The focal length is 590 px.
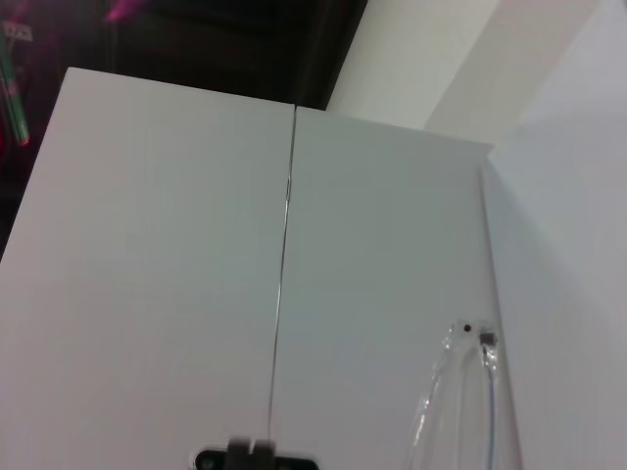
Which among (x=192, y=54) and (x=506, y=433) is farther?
(x=192, y=54)

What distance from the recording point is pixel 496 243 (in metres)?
1.006

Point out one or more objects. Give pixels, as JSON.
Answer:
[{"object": "glasses", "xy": [460, 411]}]

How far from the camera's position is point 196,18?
3058mm

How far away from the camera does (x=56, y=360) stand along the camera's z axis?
77.0 cm

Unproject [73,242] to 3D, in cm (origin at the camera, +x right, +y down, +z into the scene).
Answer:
(-34.8, 0.9, 84.7)

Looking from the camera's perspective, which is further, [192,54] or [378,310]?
[192,54]

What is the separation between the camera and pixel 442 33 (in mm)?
1776

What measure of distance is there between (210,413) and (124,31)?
2837 mm

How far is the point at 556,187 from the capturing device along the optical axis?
2.806ft

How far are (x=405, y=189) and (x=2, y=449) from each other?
27.76 inches

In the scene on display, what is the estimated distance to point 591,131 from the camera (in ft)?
2.624

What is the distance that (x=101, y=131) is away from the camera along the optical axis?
940 mm

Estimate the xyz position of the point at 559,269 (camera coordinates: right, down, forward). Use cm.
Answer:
(32.9, 4.6, 81.9)

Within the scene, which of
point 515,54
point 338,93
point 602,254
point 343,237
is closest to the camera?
point 602,254

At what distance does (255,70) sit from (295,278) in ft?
8.659

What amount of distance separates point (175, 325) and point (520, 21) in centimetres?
103.8

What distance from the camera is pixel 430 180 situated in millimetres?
1061
